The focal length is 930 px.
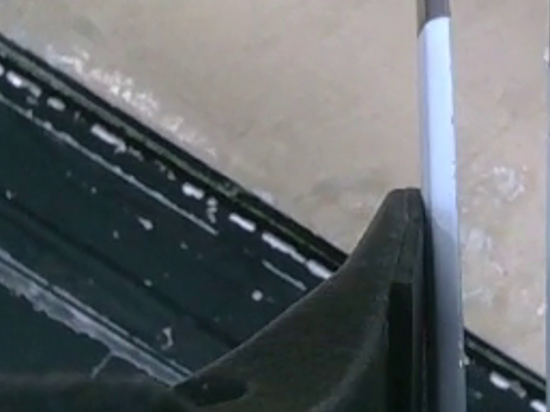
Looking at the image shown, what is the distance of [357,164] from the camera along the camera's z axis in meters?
0.327

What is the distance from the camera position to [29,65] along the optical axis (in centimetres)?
35.9

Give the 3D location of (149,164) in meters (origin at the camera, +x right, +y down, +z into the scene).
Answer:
(-0.042, -0.015, 0.350)

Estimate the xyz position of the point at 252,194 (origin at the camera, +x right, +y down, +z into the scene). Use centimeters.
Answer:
(-0.6, -0.4, 34.2)

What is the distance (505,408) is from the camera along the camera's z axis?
324mm

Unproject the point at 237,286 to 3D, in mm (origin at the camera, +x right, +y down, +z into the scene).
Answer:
(-11, 28, 347)

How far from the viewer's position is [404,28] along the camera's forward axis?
31.2cm

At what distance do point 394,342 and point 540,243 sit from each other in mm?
232

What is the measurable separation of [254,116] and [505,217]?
0.094 metres

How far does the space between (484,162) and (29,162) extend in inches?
6.38

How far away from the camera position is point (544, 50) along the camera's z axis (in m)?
0.297

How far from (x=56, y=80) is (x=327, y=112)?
0.098 meters

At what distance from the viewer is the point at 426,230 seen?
12.9cm

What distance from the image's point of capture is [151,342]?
359mm

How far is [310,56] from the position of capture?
325 mm

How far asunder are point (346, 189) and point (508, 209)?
0.186 ft

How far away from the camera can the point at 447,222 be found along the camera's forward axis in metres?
0.135
